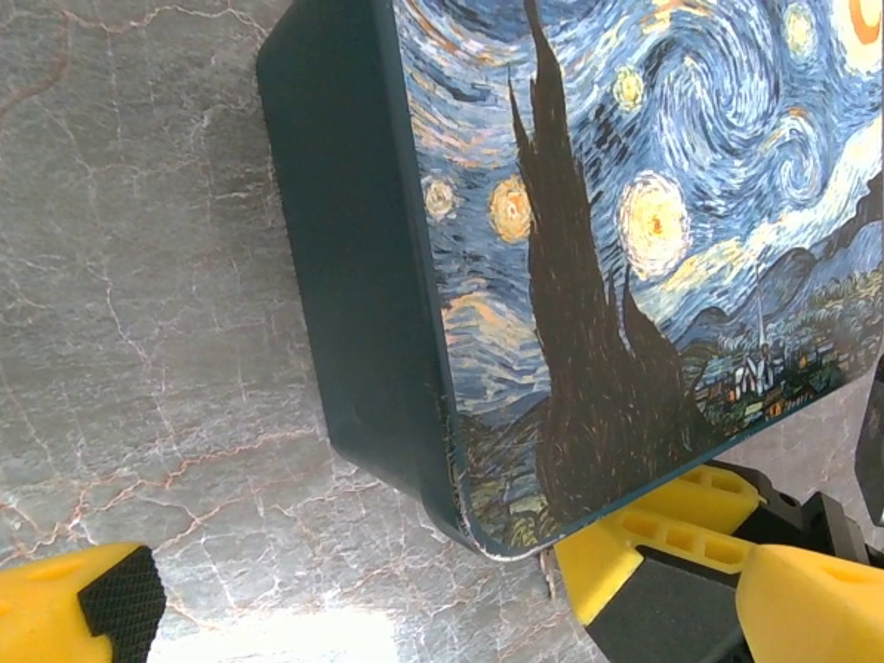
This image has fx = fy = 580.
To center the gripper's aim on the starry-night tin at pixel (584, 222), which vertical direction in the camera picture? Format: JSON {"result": "up"}
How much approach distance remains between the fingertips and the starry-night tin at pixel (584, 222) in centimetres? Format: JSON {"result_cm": 4.9}
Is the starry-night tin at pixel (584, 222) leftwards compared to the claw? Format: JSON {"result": false}
